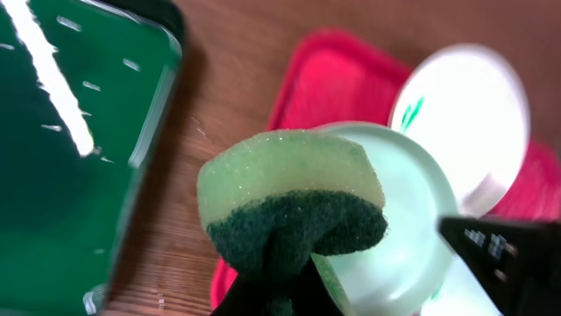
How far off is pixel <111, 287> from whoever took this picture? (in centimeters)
About 22.9 centimeters
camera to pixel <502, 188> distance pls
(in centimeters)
About 32.4 centimeters
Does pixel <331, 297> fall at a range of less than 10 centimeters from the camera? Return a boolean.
True
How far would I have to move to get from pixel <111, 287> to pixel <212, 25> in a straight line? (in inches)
About 9.4 inches
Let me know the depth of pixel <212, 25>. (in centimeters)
About 25.8 centimeters
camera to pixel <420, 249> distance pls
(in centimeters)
About 26.8 centimeters
